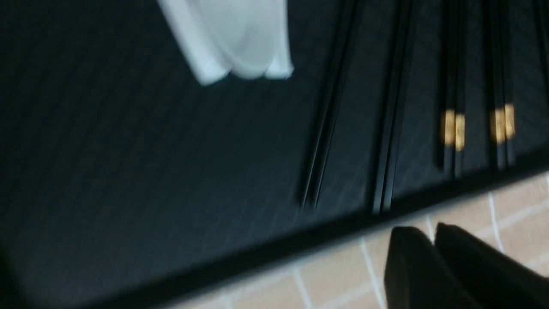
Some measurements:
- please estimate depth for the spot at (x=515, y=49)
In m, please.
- Somewhere near 0.254 meters.
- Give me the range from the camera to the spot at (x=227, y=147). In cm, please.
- Looks like 23.9 centimeters.
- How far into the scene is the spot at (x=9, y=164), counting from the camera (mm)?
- 220 millimeters or so.
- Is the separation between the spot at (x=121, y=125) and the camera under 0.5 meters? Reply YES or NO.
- YES
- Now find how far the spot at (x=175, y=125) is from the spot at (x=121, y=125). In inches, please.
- 1.2 inches
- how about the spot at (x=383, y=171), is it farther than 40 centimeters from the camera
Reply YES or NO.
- NO
